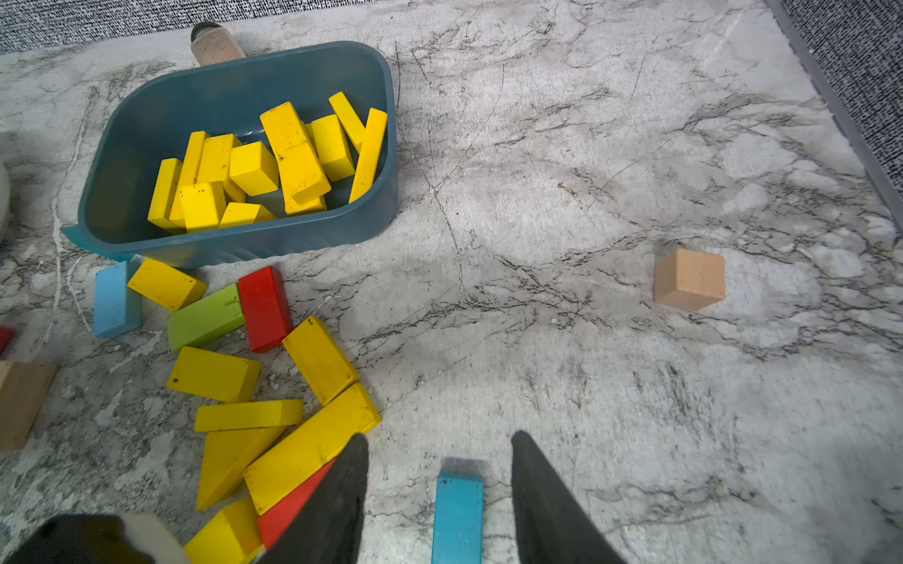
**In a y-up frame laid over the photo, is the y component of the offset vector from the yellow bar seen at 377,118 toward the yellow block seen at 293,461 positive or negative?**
negative

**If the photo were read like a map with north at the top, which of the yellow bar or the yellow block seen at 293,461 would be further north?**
the yellow bar

